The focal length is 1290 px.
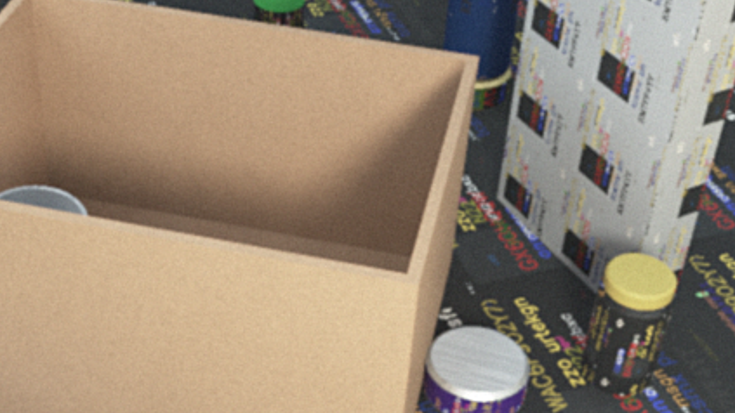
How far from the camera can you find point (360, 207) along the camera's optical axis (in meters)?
1.178

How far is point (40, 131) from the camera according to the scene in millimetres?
1190

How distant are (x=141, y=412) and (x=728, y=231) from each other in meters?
0.618

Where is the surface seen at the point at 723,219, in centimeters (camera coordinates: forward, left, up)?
(128.4, -35.1, -1.3)

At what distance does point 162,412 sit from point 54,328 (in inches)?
4.03

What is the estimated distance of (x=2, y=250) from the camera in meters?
0.893

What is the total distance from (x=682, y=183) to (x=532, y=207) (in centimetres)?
18.7

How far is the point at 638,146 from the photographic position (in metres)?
1.072

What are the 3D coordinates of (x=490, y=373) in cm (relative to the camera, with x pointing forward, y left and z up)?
(103.9, -9.9, -13.5)

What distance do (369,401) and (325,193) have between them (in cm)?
31.0

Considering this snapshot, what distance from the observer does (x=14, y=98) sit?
111.7 centimetres

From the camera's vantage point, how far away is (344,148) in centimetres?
114.3

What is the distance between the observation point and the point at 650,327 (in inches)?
40.41

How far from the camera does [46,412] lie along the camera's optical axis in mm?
986
